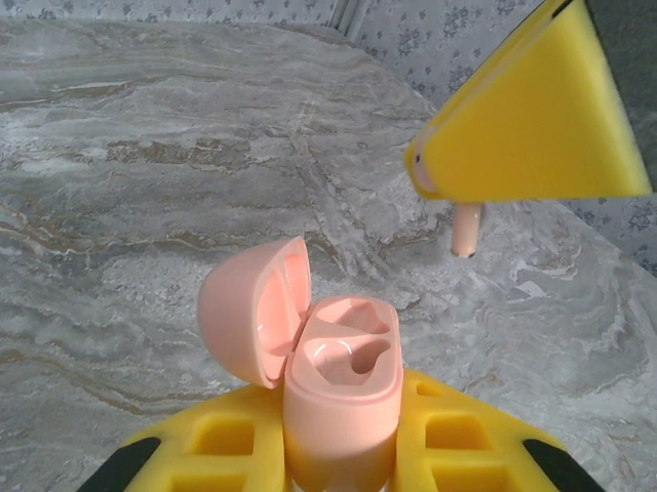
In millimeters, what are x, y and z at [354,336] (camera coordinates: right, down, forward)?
(4, 18, 80)

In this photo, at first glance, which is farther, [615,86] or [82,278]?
[82,278]

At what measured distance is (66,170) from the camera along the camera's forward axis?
27.9 centimetres

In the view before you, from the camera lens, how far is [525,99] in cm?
7.3

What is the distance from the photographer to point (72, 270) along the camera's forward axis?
23.4 cm

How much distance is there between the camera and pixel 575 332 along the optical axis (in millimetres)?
378

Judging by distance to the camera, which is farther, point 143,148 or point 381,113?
point 381,113

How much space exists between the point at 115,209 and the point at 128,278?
2.31 inches

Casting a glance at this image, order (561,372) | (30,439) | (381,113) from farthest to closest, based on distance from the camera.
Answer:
(381,113) > (561,372) > (30,439)

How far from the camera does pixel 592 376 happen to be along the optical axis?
346mm

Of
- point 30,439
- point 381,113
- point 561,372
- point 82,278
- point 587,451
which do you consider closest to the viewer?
point 30,439

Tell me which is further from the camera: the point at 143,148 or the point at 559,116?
the point at 143,148

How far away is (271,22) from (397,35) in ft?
0.732

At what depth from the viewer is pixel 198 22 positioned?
21.52 inches

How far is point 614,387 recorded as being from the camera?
34.8 centimetres

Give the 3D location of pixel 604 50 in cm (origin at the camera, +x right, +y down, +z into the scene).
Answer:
(4.4, -3.2, 6.5)

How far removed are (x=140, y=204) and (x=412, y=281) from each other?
21.9 cm

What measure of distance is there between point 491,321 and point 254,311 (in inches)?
12.70

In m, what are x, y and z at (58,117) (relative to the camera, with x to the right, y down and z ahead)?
(-0.214, -0.100, 0.309)

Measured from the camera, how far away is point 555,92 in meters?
0.069

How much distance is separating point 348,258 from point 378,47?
0.561m

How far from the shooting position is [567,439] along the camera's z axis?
29.0 centimetres

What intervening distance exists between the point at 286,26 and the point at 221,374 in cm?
56.4
